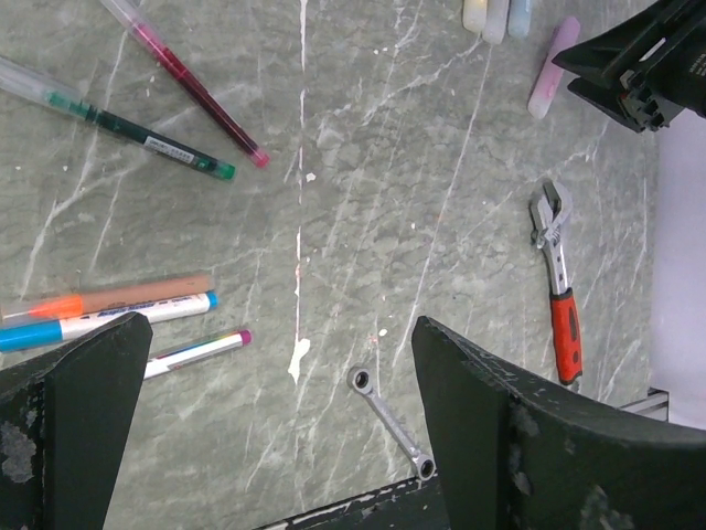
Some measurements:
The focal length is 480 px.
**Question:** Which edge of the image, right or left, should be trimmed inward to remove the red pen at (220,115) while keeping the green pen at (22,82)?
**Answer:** right

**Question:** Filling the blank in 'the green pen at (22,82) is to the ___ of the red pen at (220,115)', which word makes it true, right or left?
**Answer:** left

